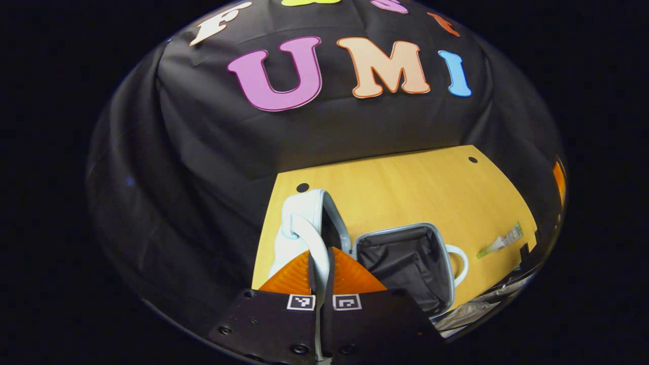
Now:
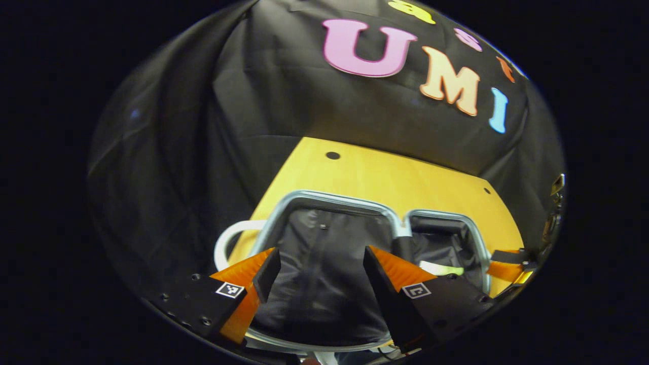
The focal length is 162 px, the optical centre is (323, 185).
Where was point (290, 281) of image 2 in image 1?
hidden
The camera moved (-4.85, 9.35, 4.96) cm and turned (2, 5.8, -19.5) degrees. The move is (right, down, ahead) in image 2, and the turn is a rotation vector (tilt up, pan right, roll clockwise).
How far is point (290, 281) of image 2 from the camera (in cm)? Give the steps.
In image 1: hidden, so can't triangulate
Estimated depth ≈ 20.9 cm
